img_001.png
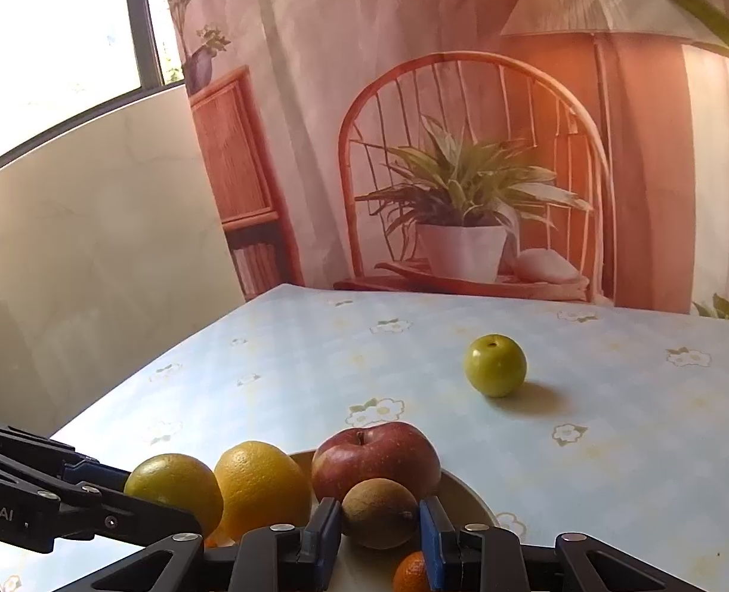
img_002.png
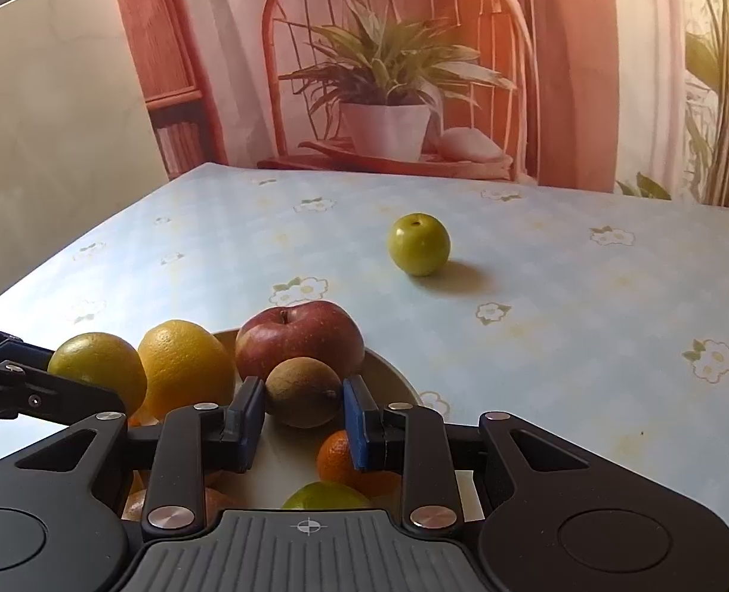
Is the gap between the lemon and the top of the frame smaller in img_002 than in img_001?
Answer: yes
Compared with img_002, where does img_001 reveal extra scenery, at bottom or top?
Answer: top
